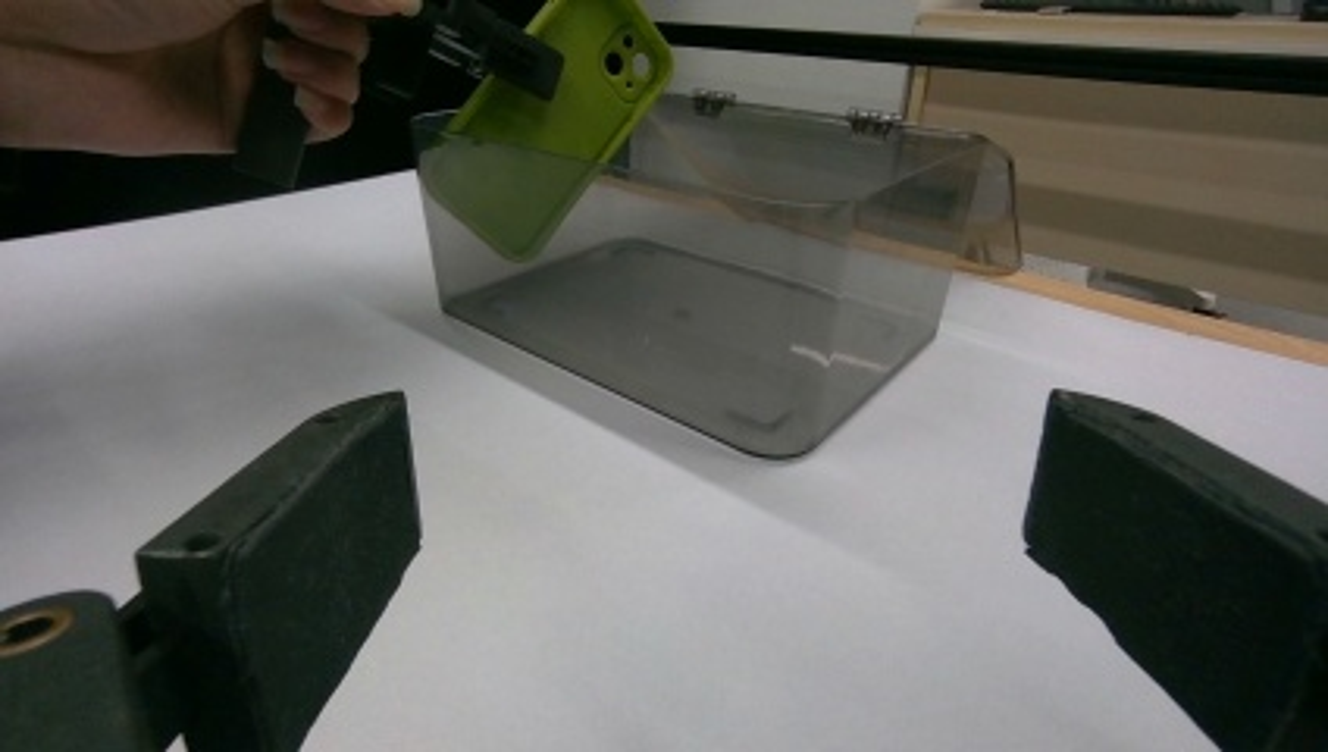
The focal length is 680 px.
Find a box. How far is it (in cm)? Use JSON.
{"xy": [731, 286], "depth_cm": 23.4}
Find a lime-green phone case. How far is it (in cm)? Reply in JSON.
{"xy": [508, 173], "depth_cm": 28.6}
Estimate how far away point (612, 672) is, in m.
0.18
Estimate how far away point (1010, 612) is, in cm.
19.8
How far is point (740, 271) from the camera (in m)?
0.23
